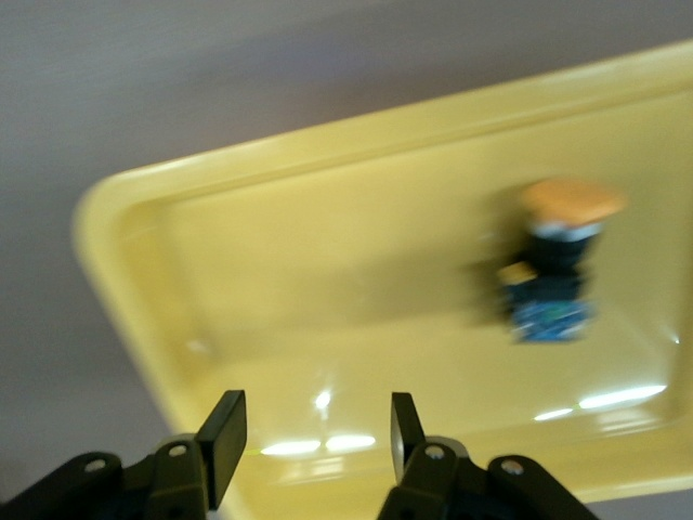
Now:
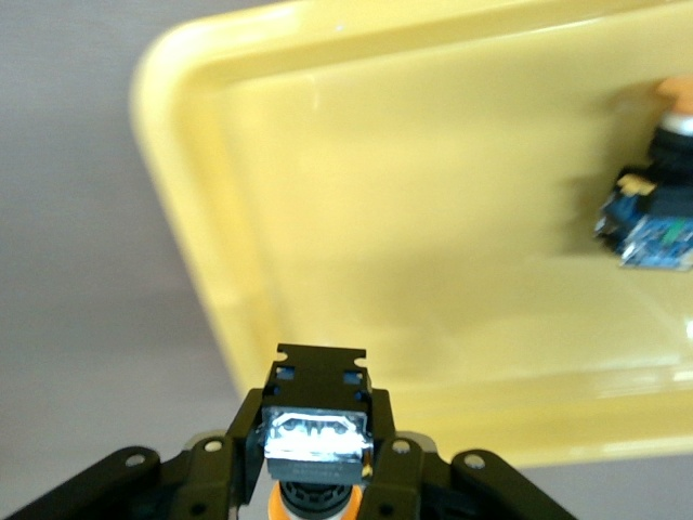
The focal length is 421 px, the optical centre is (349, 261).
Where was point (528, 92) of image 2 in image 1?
[422, 197]
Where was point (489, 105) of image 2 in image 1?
[390, 209]
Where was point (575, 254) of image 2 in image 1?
[486, 325]
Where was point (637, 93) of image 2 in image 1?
[515, 194]
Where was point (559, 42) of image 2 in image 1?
[441, 158]
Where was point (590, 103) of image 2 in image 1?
[476, 203]
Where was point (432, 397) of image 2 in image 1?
[377, 455]
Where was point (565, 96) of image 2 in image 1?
[454, 199]
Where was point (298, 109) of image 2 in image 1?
[227, 219]
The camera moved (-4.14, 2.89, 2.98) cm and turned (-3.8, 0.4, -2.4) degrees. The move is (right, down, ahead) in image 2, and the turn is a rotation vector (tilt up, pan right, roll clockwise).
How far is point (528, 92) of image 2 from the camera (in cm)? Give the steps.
Same point in image 1: (422, 197)
Lens distortion: small
Without the rotation = (422, 197) rotated by (3.8, -0.4, 2.4) degrees = (423, 171)
Disparity in x = 423 - 528 = -105 px
Pixels from centre = 423 - 349 = 74 px
Depth = (focal length * move right - pixels from centre * move ahead) / disparity = (421 * (-4.14) - 74 * 2.98) / (-105) = (-1742.94 - 220.52) / (-105) = -1963.46 / (-105) = 18.7 cm
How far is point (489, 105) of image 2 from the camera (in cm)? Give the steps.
Same point in image 1: (390, 209)
Lens distortion: small
Without the rotation = (390, 209) rotated by (3.8, -0.4, 2.4) degrees = (390, 182)
Disparity in x = 390 - 489 = -99 px
Pixels from centre = 390 - 349 = 41 px
Depth = (focal length * move right - pixels from centre * move ahead) / disparity = (421 * (-4.14) - 41 * 2.98) / (-99) = (-1742.94 - 122.18) / (-99) = -1865.12 / (-99) = 18.8 cm
